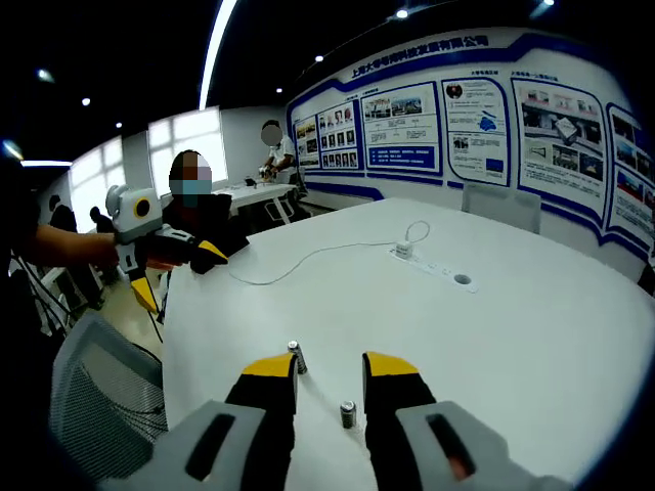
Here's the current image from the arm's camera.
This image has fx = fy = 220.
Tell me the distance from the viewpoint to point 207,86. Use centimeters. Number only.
225.6

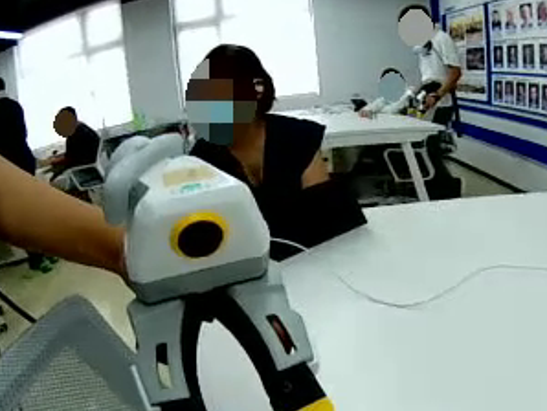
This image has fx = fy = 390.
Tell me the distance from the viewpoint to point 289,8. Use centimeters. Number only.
431.4

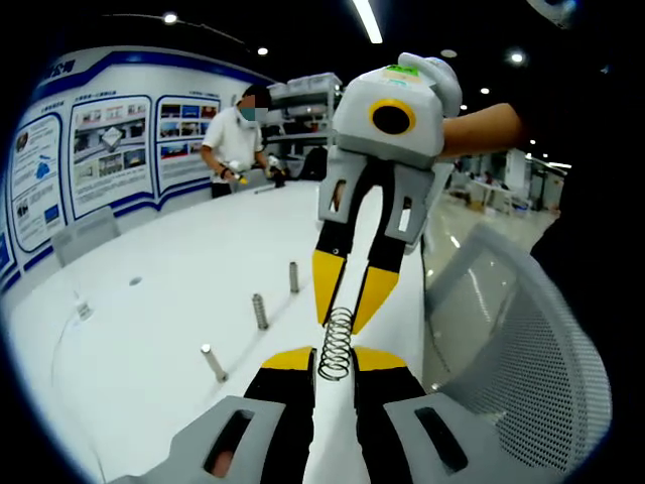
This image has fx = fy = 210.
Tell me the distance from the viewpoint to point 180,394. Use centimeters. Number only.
16.0

